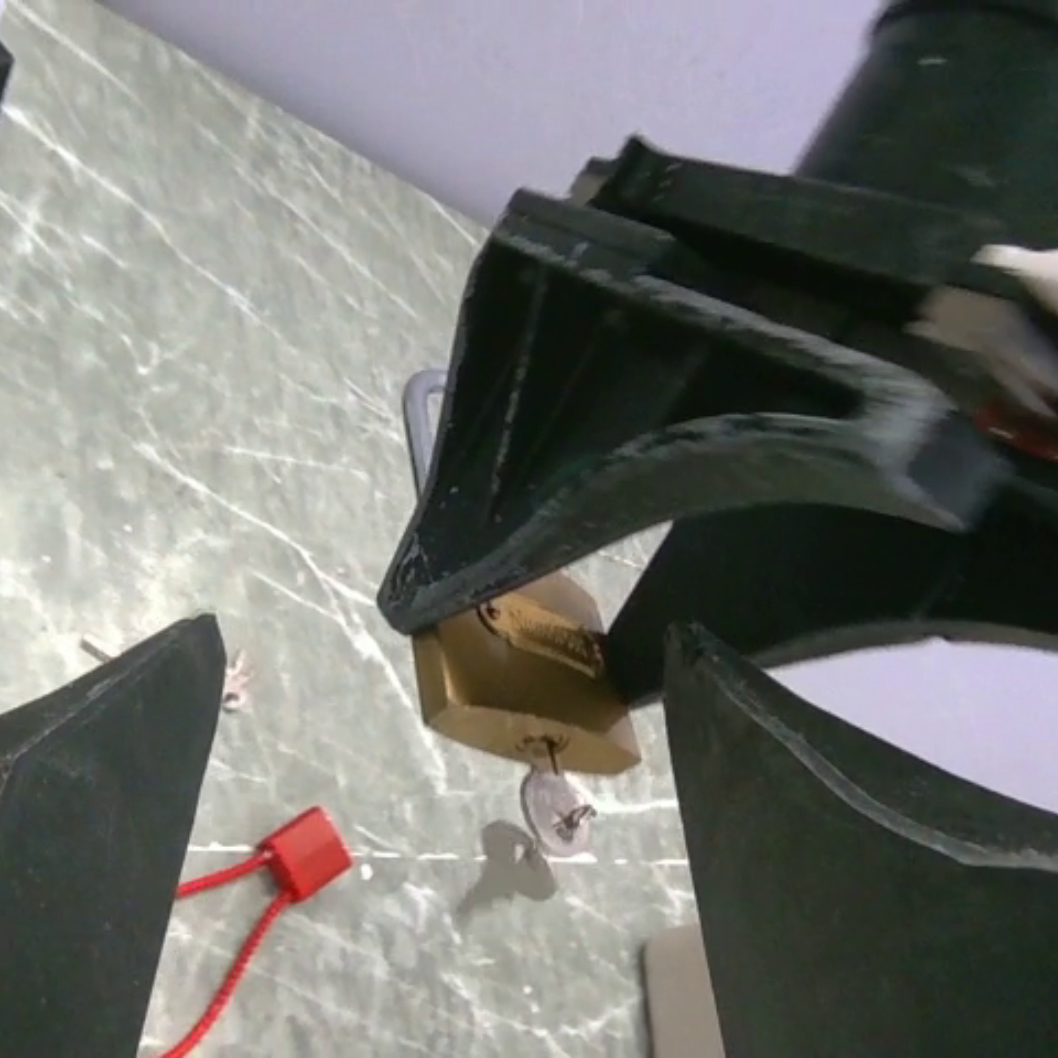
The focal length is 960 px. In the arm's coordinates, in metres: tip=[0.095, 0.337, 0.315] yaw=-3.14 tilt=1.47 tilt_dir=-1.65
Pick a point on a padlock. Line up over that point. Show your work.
Padlock: at (516, 695)
Going straight down, the gripper lands at: (436, 644)
Gap right in the picture ~ 0.040 m
Gap up in the picture ~ 0.010 m (as if seen from straight overhead; perspective puts the point's pixel below the landing spot)
Picture right, in the arm's axes = (cos(yaw), sin(yaw)) = (cos(-3.14), sin(-3.14)) = (-1.000, -0.002)
Picture up, in the arm's axes = (-sin(yaw), cos(yaw)) = (0.002, -1.000)
Move = gap right * picture right + gap up * picture up = 0.040 * (-1.000, -0.002) + 0.010 * (0.002, -1.000) = (-0.040, -0.010) m
New position = tip + move = (0.095, 0.337) + (-0.040, -0.010) = (0.055, 0.327) m
Length of the move = sqrt((-0.040)**2 + (-0.010)**2) = 0.041 m
Lined up to begin with (within 0.02 m)? 0.041 >= 0.02, so no
